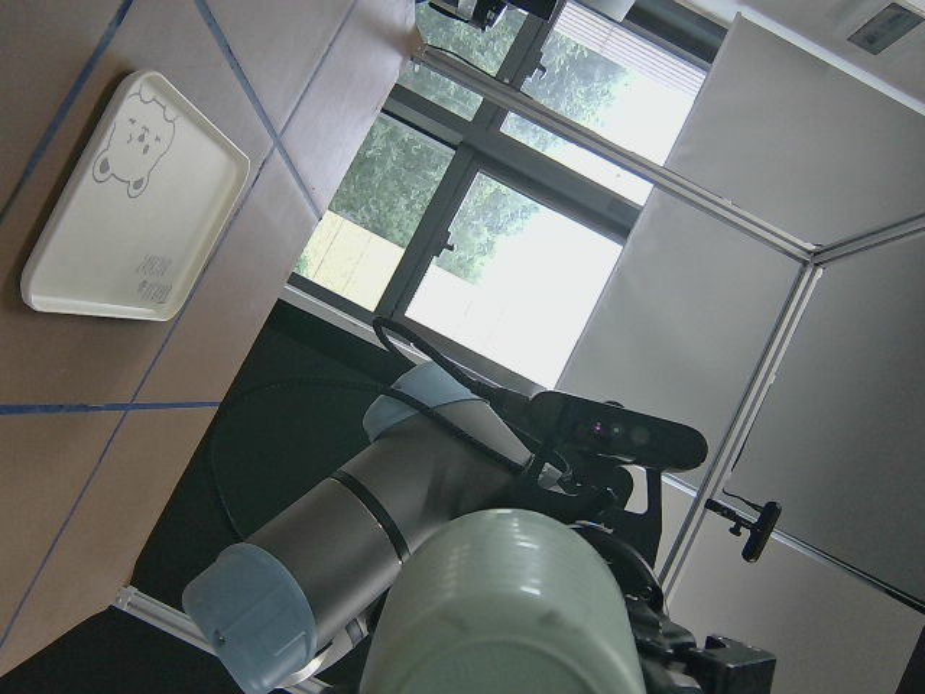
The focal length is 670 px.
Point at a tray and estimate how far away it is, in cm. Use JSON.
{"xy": [155, 184], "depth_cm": 65.7}
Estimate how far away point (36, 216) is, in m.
0.517
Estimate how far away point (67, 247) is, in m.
0.568
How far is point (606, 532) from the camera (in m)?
0.304
